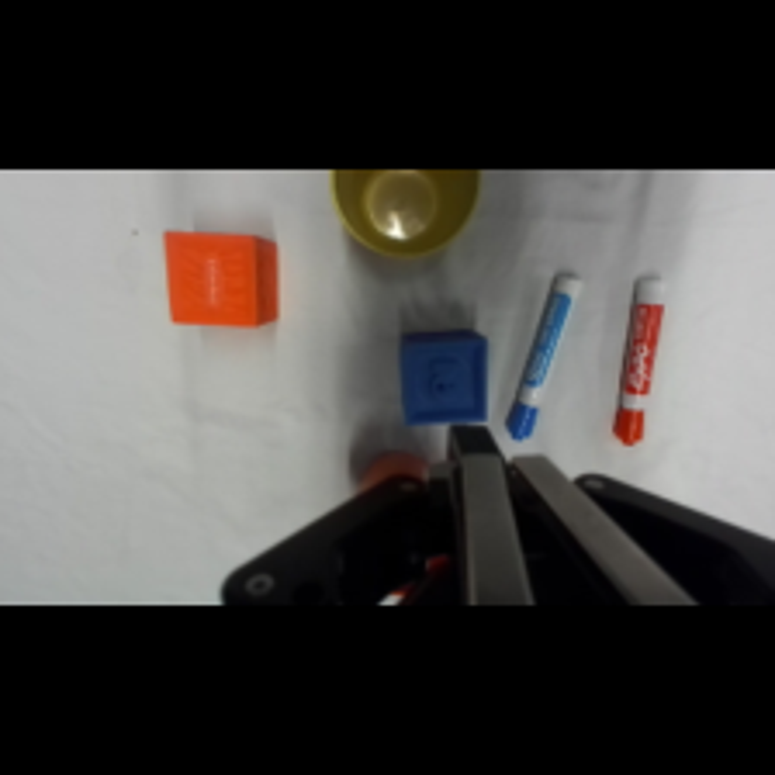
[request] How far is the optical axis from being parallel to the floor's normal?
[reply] 13°
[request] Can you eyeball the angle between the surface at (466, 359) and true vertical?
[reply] 87°
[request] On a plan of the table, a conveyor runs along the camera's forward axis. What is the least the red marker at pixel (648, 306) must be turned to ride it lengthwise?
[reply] 0°
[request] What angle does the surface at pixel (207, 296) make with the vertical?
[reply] 87°
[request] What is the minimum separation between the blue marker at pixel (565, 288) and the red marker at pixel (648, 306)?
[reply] 0.04 metres
